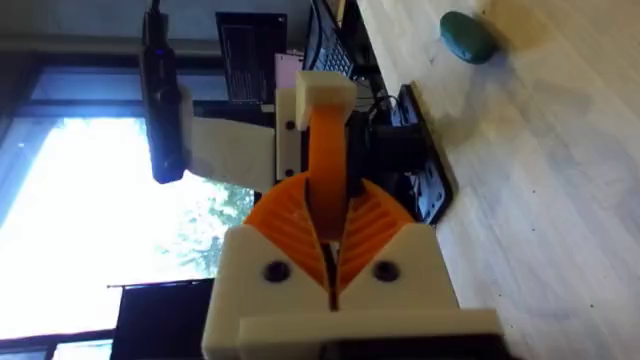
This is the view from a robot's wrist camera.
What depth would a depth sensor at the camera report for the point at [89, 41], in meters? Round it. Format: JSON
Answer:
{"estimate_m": 4.0}
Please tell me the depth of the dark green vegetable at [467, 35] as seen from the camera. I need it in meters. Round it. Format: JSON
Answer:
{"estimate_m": 0.3}
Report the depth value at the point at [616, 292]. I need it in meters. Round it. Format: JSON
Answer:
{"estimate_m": 0.2}
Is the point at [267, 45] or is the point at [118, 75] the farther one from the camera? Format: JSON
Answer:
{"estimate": "point at [118, 75]"}
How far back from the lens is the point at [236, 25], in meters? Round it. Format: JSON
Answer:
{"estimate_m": 2.3}
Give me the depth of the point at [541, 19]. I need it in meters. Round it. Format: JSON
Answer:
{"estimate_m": 0.3}
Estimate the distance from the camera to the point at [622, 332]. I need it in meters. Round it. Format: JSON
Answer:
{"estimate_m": 0.2}
